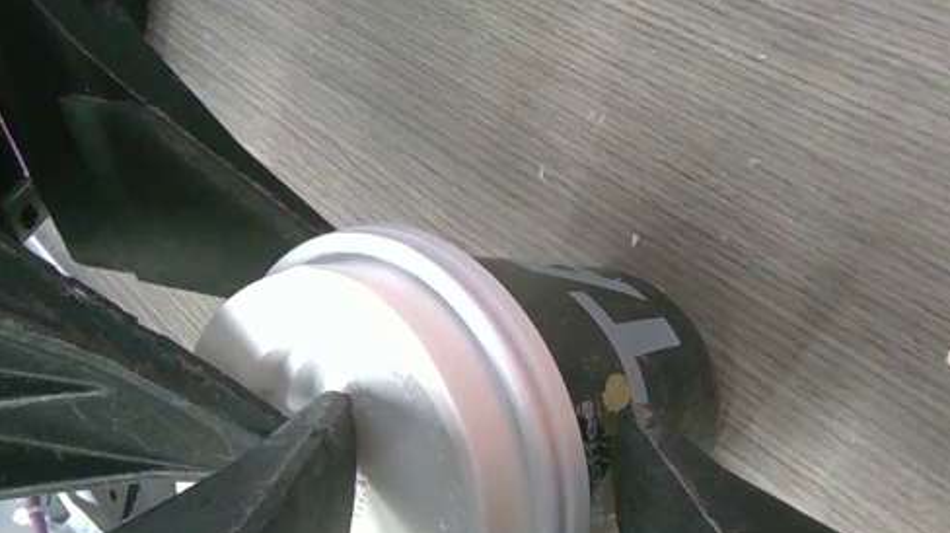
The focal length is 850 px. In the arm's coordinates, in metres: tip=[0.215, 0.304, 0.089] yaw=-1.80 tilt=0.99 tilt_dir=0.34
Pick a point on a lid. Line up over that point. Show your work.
Lid: pixel (382, 319)
Spot straight below the gripper: (484, 421)
Error right in the image ≈ -0.004 m
Error up in the image ≈ 0.019 m
Image right, in the arm's axes = (cos(yaw), sin(yaw)) = (cos(-1.80), sin(-1.80)) = (-0.227, -0.974)
Image up, in the arm's axes = (-sin(yaw), cos(yaw)) = (0.974, -0.227)
Move = error right × image right + error up × image up = -0.004 × (-0.227, -0.974) + 0.019 × (0.974, -0.227) = (0.019, 0.000) m
Goal = tip + move = (0.215, 0.304) + (0.019, 0.000) = (0.234, 0.304) m
Distance to move = √(0.019² + 0.000²) = 0.019 m
Lined up before the move (within 0.02 m)? 0.019 < 0.02, so yes
